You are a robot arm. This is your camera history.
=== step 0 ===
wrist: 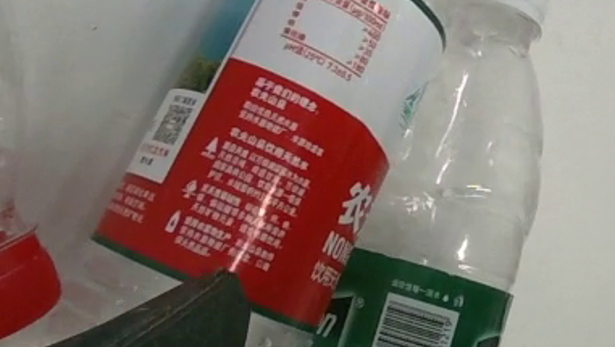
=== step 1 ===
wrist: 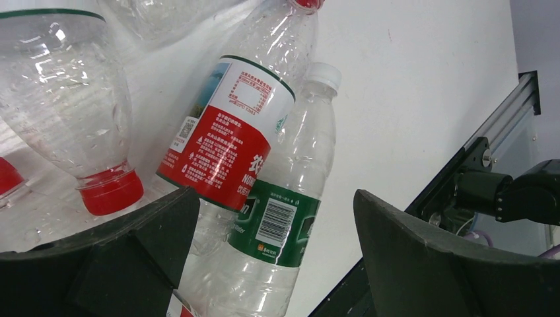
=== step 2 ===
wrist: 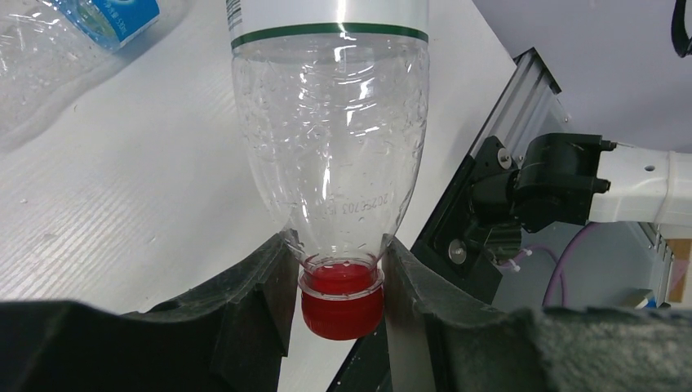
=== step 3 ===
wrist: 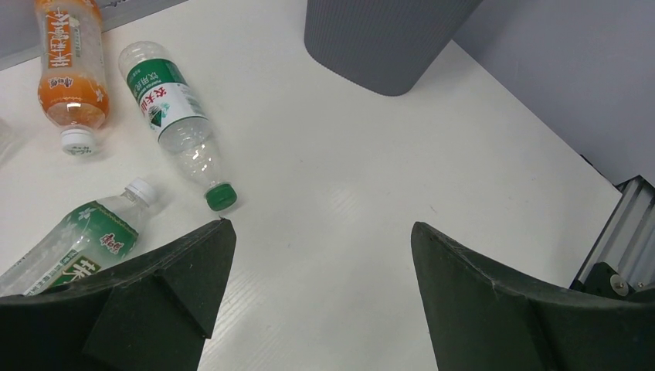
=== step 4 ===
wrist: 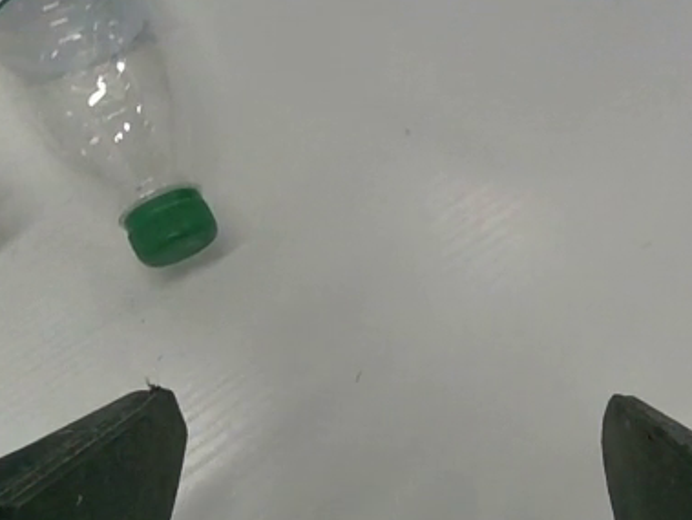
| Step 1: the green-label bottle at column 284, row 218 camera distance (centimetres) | 21.2 |
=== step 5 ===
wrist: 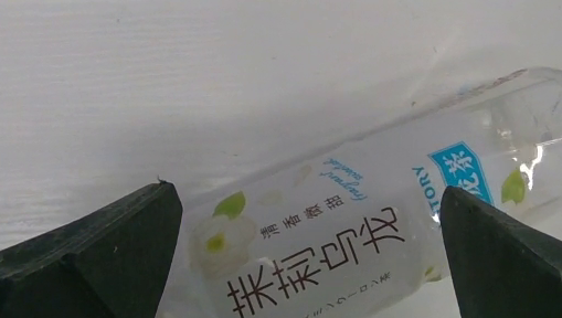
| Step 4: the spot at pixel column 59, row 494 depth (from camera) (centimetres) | 10.2 |
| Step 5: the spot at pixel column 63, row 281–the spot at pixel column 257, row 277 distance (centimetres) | 6.9 |
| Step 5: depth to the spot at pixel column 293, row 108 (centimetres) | 22.0 |
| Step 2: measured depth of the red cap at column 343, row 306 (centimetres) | 11.3 |
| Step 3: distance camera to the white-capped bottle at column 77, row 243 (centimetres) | 29.8 |
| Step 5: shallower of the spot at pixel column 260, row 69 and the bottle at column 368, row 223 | bottle at column 368, row 223 |
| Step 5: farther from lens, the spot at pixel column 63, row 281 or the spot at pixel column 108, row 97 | spot at pixel column 108, row 97 |
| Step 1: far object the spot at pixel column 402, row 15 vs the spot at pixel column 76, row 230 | spot at pixel column 402, row 15 |
